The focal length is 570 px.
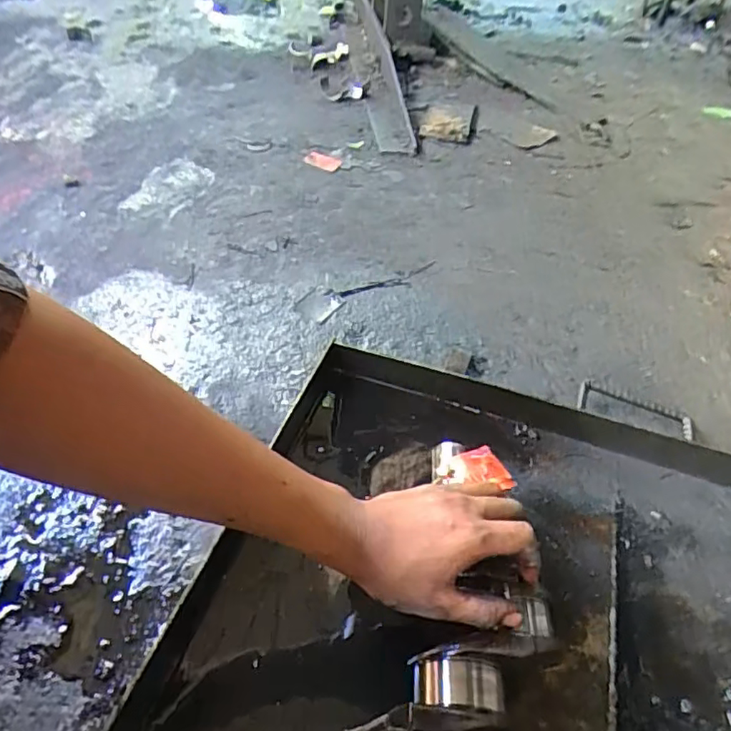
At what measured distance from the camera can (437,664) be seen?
39.4 cm

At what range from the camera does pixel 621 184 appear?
1.062 meters

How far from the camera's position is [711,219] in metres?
1.016

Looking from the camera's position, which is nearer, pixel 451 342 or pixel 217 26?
pixel 451 342

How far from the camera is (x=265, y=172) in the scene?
107.9 centimetres

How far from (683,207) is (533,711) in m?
0.928

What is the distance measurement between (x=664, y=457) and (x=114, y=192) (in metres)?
0.925

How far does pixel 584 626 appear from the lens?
503 mm

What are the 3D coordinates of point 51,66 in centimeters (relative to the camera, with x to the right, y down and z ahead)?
(-77.2, -73.6, 140.3)

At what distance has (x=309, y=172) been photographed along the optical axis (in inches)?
42.09

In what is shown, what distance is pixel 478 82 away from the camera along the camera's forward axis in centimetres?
127.7

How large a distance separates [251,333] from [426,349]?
0.232 meters

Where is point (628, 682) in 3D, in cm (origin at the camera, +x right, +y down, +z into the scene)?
(21.9, 26.3, 47.4)

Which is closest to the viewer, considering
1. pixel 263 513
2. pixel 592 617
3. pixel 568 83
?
pixel 263 513

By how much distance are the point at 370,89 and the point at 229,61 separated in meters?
0.321

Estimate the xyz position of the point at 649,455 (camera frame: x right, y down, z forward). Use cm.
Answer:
(30.8, 9.7, 61.7)

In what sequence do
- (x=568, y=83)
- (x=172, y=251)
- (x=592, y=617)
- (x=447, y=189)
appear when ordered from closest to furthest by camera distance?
1. (x=592, y=617)
2. (x=172, y=251)
3. (x=447, y=189)
4. (x=568, y=83)

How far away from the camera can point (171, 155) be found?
1.131 m

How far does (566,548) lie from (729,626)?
0.150 m

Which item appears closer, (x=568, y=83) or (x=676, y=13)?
(x=568, y=83)

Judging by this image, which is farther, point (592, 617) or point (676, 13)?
point (676, 13)

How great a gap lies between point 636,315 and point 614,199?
1.053 feet

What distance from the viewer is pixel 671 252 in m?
0.935
